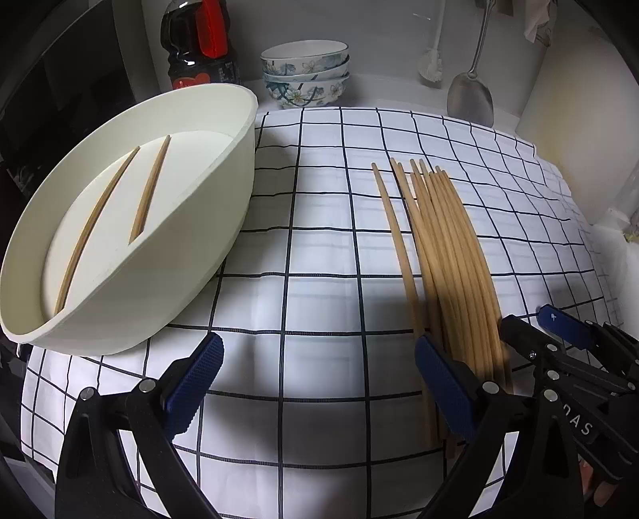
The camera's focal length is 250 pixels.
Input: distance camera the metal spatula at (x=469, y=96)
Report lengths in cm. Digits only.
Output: 24.5
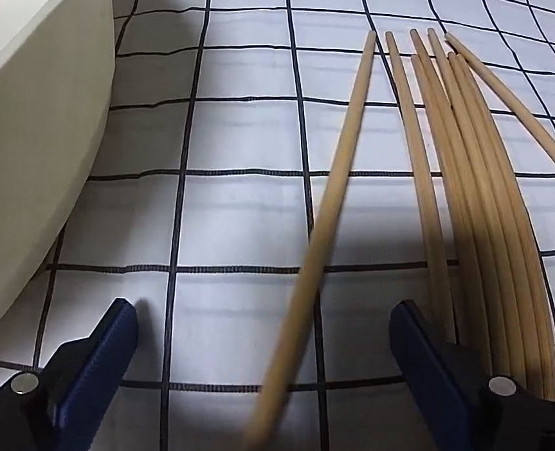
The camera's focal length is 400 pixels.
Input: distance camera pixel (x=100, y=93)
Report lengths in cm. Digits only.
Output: 12.4
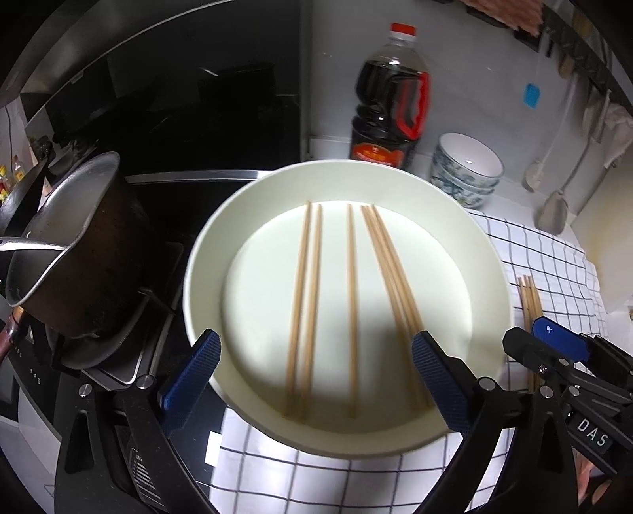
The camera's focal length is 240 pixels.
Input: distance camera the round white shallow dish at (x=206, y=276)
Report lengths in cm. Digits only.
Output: 19.8
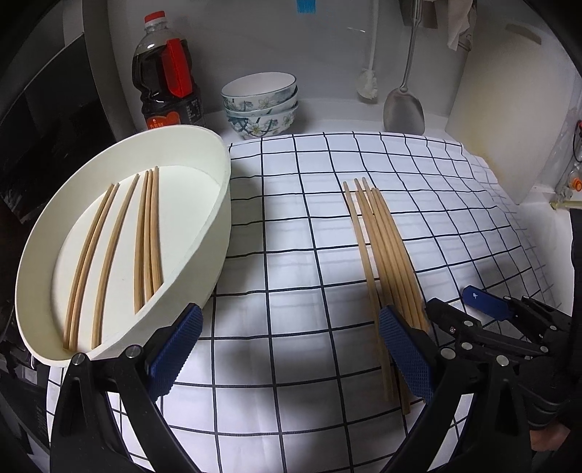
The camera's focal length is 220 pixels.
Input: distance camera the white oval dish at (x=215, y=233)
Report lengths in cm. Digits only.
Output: 13.4
